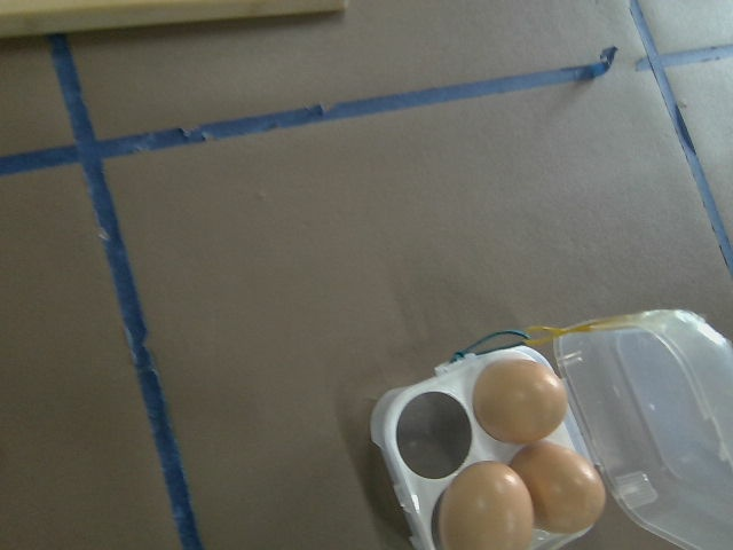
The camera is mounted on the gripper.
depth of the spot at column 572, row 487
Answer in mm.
Roughly 259 millimeters.
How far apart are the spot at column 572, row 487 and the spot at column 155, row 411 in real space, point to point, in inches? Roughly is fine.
Roughly 8 inches.
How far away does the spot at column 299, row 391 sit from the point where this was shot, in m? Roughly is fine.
Roughly 0.29 meters.
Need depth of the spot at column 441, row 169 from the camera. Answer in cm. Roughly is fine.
Roughly 34 centimeters.
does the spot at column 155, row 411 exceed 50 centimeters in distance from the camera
No.
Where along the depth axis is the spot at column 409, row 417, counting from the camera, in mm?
Roughly 298 millimeters.
